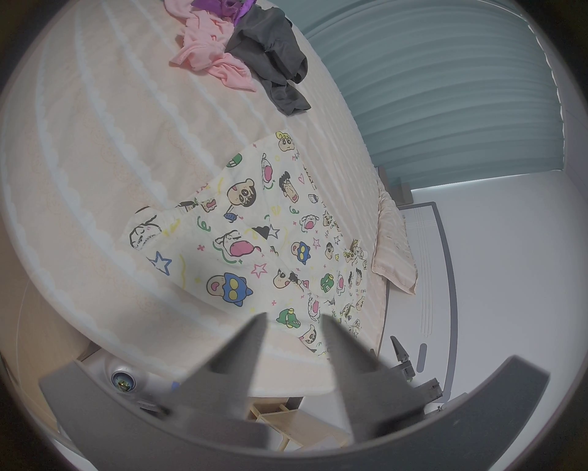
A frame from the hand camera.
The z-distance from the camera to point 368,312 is 0.639m.
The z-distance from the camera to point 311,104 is 0.438m.
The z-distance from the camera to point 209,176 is 0.187m.
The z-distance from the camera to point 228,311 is 0.177m.
